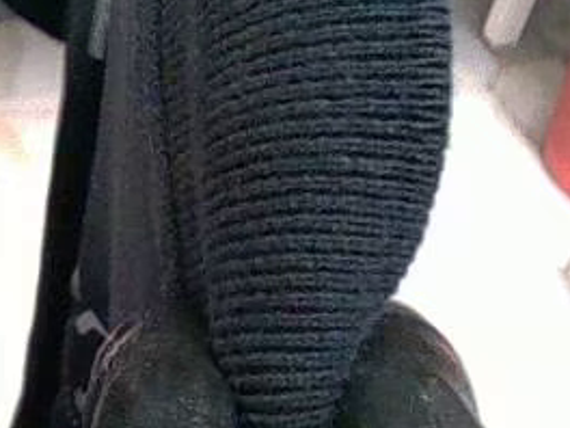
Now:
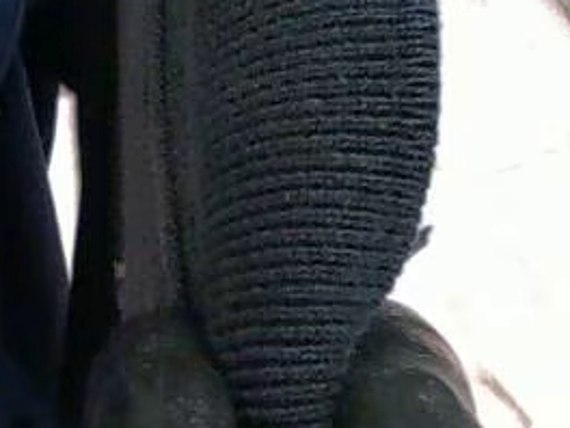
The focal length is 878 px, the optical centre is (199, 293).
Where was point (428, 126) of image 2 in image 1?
on the gripper
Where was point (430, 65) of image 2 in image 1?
on the gripper
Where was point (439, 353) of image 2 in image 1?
on the gripper
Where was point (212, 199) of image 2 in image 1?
on the gripper
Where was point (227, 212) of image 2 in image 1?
on the gripper
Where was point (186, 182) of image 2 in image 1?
on the gripper
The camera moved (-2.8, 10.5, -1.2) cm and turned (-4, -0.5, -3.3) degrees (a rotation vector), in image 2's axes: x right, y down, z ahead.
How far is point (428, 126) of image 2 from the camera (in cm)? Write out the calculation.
Match in image 1: it moves with the camera, so can't triangulate
Depth by eye: about 7.2 cm
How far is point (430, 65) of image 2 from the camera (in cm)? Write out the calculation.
Match in image 1: it moves with the camera, so can't triangulate
Depth by eye: about 7.2 cm
